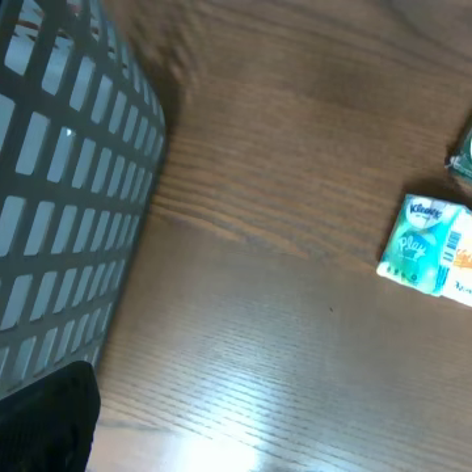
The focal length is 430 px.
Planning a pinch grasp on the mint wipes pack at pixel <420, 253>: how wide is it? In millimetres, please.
approximately 53 millimetres
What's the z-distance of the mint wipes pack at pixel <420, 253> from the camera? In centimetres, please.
approximately 34.0 centimetres
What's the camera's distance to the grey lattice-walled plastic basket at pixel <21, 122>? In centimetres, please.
approximately 17.0 centimetres
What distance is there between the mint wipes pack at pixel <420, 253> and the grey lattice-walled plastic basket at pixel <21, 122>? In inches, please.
approximately 10.8 inches
